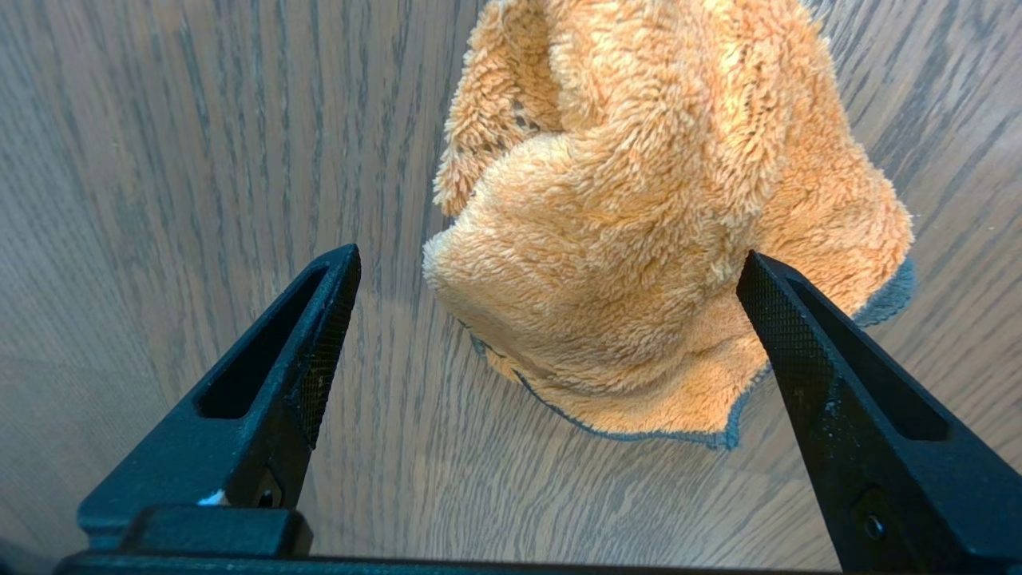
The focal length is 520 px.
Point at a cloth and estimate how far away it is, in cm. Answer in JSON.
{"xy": [638, 199], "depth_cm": 9.5}
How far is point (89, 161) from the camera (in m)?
0.164
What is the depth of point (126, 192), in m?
0.169
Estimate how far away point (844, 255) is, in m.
0.131
